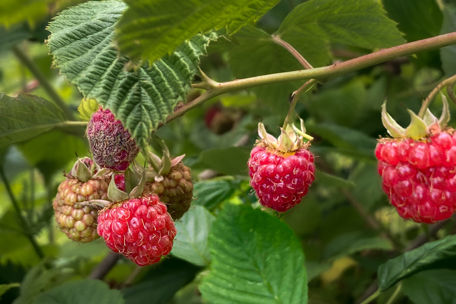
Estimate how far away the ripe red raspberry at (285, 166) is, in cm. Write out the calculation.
Edges: (287, 123), (286, 210)
True span ≈ 2.0 cm
Span in the image = sqrt((287 - 286)^2 + (210 - 123)^2) = 87 px
Focal length ≈ 680 px
Depth = focal length * true span / span in the image = 680 * 2.0 / 87 = 15.6 cm
